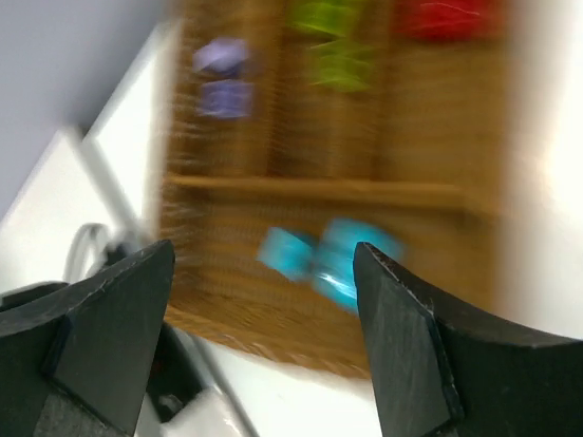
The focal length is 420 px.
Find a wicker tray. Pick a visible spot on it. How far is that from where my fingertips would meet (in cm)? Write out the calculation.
Where the fingertips would meet: pixel (261, 250), depth: about 14.9 cm
Wicker tray: pixel (400, 154), depth: about 31.8 cm
Forward = object depth - fingertip depth = 31.8 - 14.9 = 16.9 cm
Right of the fingertips: about 10.1 cm
Down from the fingertips: about -5.3 cm
Straight-line distance = sqrt(forward^2 + right^2 + down^2) = sqrt(16.9^2 + 10.1^2 + (-5.3)^2) = 20.4 cm
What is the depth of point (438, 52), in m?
0.31
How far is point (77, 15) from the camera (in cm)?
46.1
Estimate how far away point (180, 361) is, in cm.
41.5
